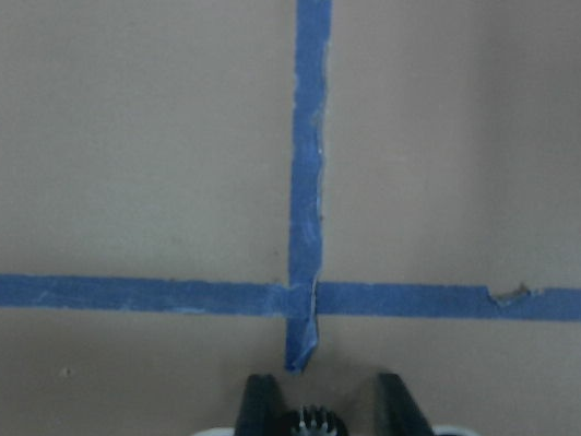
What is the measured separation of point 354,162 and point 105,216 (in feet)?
0.25

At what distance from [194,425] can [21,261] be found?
72mm

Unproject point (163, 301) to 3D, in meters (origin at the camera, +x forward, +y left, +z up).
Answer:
(0.152, 0.038, -0.025)

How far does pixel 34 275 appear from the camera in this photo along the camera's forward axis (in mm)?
152

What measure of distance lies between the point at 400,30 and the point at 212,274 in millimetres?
90

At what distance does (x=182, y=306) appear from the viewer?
0.500ft

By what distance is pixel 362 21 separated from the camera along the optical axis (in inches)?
5.76

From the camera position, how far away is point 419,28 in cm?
14.7

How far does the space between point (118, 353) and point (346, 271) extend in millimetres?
74

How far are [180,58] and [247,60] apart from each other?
19 mm

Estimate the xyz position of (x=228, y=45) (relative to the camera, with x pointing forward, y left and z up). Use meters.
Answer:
(0.147, 0.018, 0.050)

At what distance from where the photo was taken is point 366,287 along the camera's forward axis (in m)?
0.15

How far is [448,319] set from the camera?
0.501 ft

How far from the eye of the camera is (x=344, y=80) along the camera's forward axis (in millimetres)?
148

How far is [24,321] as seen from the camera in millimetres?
153

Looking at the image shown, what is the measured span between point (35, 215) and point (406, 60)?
0.12 meters

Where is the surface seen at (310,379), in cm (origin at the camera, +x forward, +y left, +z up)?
(15.4, -0.6, -4.9)

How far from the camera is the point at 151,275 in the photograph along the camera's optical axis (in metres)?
0.15
